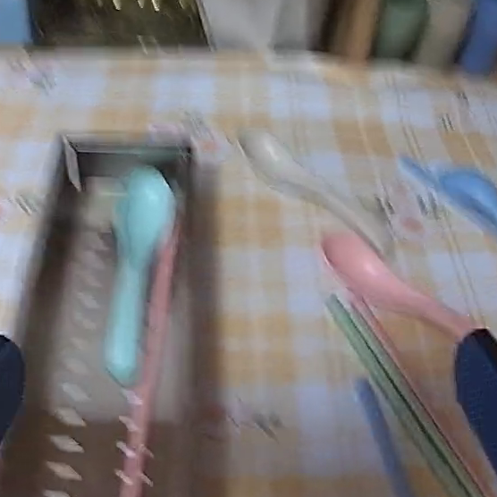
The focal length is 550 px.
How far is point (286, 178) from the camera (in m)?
0.418
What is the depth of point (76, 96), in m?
0.487
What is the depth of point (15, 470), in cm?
24.1
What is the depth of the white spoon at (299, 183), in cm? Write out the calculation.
Real size ≈ 14.6 cm
Endpoints: (238, 135), (389, 253)
Size in pixels = √((389 - 238)² + (253 - 135)²) = 192 px
Depth = focal length · real size / size in pixels = 550 · 14.6 / 192 = 41.8 cm
